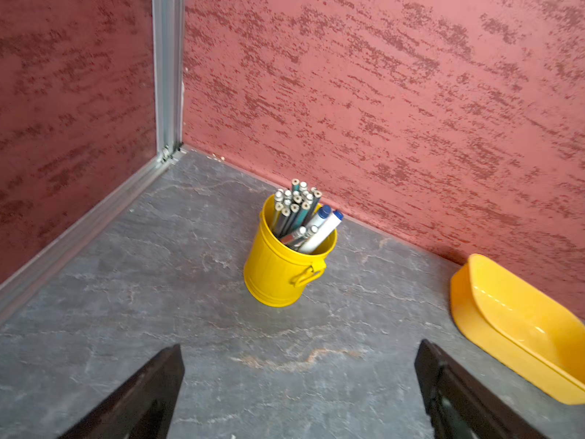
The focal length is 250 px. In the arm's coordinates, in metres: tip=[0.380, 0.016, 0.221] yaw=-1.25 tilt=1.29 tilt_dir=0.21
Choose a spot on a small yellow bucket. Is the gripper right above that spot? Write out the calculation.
Small yellow bucket: pixel (285, 263)
Where the gripper would land: (216, 436)
Error right in the image ≈ 0.030 m
Error up in the image ≈ 0.131 m
Image right, in the arm's axes = (cos(yaw), sin(yaw)) = (cos(-1.25), sin(-1.25)) = (0.315, -0.949)
Image up, in the arm's axes = (-sin(yaw), cos(yaw)) = (0.949, 0.315)
Move = error right × image right + error up × image up = 0.030 × (0.315, -0.949) + 0.131 × (0.949, 0.315) = (0.134, 0.013) m
Target = tip + move = (0.380, 0.016) + (0.134, 0.013) = (0.514, 0.029) m
Distance to move = √(0.134² + 0.013²) = 0.135 m
Lined up (within 0.02 m)? 0.135 ≥ 0.02, so no
